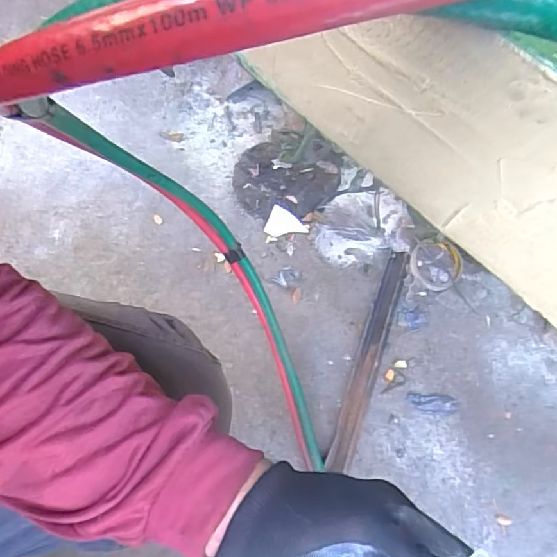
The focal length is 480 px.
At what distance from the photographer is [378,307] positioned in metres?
0.76

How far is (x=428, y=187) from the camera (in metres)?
0.14

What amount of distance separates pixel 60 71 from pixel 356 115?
8.5cm

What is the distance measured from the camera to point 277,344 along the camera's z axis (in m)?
0.66

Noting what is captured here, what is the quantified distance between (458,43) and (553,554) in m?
0.77

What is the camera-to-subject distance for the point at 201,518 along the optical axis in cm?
28.0

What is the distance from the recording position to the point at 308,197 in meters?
0.80

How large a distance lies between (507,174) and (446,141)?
18 mm

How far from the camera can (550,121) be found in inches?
3.96

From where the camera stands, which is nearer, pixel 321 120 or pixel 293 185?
pixel 321 120

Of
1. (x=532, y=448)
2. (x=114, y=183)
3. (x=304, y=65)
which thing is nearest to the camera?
(x=304, y=65)

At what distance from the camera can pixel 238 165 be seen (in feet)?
2.74

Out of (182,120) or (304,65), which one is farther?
(182,120)

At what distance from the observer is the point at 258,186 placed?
815 mm

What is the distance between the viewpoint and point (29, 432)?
275 millimetres

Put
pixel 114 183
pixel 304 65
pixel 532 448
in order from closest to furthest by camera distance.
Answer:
pixel 304 65 < pixel 532 448 < pixel 114 183

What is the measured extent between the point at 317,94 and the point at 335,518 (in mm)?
218

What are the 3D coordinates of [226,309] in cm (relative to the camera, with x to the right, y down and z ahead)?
(-8.1, 4.6, 74.7)

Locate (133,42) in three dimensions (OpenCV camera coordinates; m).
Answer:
(-0.025, -0.041, 0.080)

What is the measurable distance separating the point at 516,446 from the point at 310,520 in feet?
1.81

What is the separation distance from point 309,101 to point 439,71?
0.178 ft

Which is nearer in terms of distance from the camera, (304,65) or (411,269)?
(304,65)

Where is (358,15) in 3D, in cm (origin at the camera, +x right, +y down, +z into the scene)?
(1.3, -4.5, 7.8)
